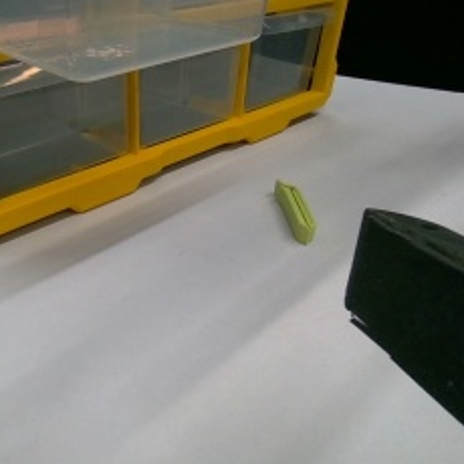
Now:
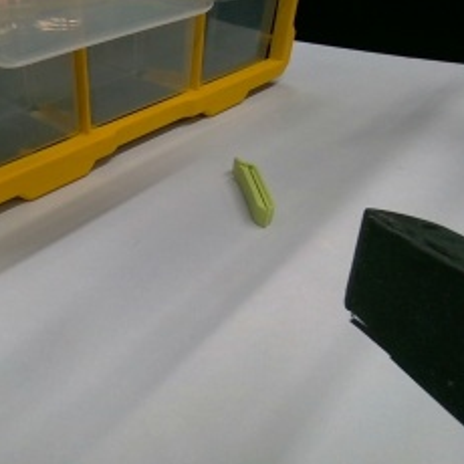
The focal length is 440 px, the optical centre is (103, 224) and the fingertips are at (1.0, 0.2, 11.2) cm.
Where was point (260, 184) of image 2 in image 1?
[302, 204]
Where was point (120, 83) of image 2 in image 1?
[166, 110]
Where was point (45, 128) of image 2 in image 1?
[96, 147]
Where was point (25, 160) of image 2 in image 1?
[77, 175]
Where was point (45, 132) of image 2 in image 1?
[96, 151]
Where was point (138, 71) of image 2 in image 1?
[183, 100]
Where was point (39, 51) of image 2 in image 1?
[108, 69]
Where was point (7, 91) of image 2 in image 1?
[61, 115]
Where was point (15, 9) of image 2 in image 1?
[84, 36]
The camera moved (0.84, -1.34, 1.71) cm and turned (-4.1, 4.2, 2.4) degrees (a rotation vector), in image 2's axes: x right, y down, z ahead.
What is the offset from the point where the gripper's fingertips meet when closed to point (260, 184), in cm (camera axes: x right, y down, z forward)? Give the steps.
In image 1: (302, 204)
Lens distortion: small
With the camera's turn undone = (302, 204) rotated by (4.1, -4.2, -2.4) degrees = (264, 166)
Parallax in y = 166 - 184 = -18 px
Pixels from centre = 166 - 224 = -58 px
Depth = (focal length * move down - pixels from centre * move ahead) / parallax = (440 * (-1.34) - (-58) * 1.71) / (-18) = (-589.6 - (-99.18)) / (-18) = -490.42 / (-18) = 27.2 cm
Right of the camera = (x - centre x) * depth / focal length = (260 - 103) * 27.2 / 440 = 9.7 cm
Down from the camera = (y - centre y) * depth / focal length = (184 - 224) * 27.2 / 440 = -2.5 cm
From the fingertips = (right, down, depth) - fingertips = (9.7, -2.5, 27.2) - (1.0, 0.2, 11.2) = (8.7, -2.7, 16.0) cm
If I closed now, would that point be between the fingertips? no
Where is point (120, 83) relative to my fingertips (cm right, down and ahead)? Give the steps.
In image 1: (166, 110)
Lens distortion: small
With the camera's turn undone = (166, 110) rotated by (4.1, -4.2, -2.4) degrees = (129, 75)
Parallax in x = 129 - 120 = 9 px, too small to triangulate
Depth ~ 31.7 cm
Right of the camera = (x - centre x) * depth / focal length = (120 - 103) * 31.7 / 440 = 1.2 cm
Down from the camera = (y - centre y) * depth / focal length = (83 - 224) * 31.7 / 440 = -10.2 cm
From the fingertips = (right, down, depth) - fingertips = (1.2, -10.2, 31.7) - (1.0, 0.2, 11.2) = (0.2, -10.4, 20.5) cm
If I closed now, would that point be between the fingertips? no
